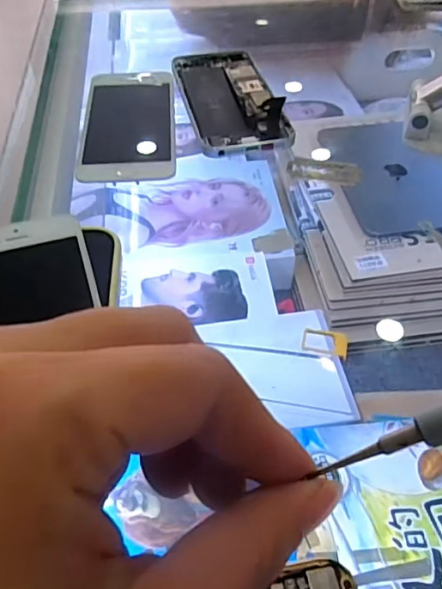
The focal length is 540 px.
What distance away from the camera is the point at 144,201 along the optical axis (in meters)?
0.626

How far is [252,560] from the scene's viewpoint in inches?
4.04

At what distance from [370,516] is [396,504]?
20mm

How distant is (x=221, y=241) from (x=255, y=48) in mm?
428

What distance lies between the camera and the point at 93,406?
0.265ft

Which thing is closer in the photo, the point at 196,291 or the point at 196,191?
the point at 196,291

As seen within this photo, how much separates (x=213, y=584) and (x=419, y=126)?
0.928 ft

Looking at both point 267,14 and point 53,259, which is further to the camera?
point 267,14

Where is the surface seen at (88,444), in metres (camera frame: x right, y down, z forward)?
(-0.020, 0.022, 0.080)

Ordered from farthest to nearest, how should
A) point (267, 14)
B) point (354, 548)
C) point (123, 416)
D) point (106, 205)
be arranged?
1. point (267, 14)
2. point (106, 205)
3. point (354, 548)
4. point (123, 416)

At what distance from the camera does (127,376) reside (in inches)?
3.42

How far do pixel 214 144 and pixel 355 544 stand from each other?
23.7 centimetres

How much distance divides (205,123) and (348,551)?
0.260 m

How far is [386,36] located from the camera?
793 millimetres

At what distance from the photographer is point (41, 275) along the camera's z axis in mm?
231

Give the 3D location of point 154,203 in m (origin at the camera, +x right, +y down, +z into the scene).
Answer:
(-0.078, -0.106, 0.625)

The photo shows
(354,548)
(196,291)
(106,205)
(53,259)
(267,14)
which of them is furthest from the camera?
(267,14)

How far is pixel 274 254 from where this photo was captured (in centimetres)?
57.1

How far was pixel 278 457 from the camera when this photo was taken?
0.111 m

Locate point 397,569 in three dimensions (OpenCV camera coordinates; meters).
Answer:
(0.092, 0.143, 0.281)

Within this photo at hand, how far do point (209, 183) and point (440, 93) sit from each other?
1.218 ft

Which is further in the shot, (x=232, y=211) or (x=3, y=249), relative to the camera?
(x=232, y=211)

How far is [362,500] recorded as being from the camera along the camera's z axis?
306mm
